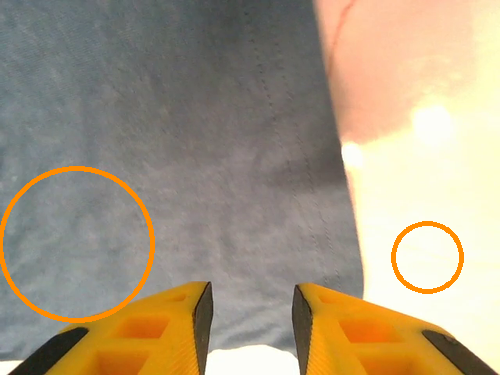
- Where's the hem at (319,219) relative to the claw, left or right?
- Right
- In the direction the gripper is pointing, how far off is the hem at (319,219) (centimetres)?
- About 3.9 cm
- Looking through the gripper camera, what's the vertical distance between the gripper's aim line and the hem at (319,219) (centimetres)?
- Up by 0.4 cm
